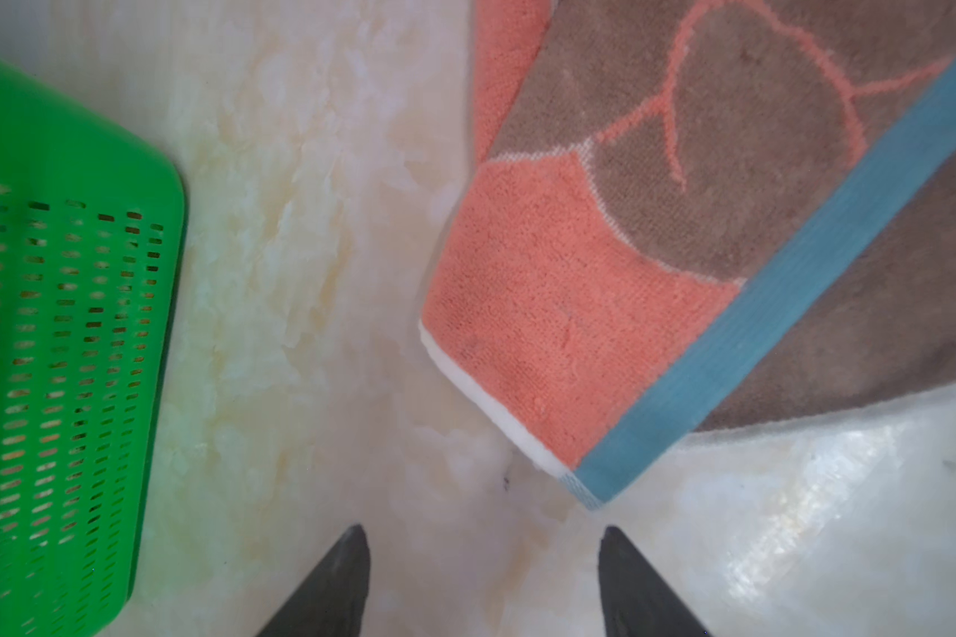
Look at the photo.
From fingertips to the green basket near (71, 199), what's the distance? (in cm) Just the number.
22.7
